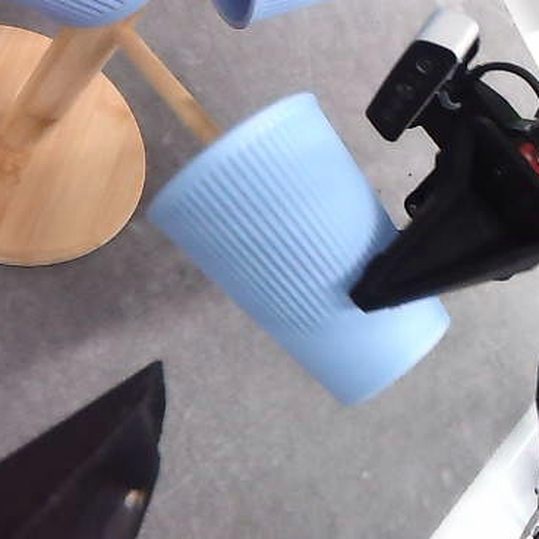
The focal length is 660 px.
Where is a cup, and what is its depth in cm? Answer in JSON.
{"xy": [277, 214], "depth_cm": 22.4}
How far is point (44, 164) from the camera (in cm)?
39.3
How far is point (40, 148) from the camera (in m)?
0.394
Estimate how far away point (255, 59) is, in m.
0.561
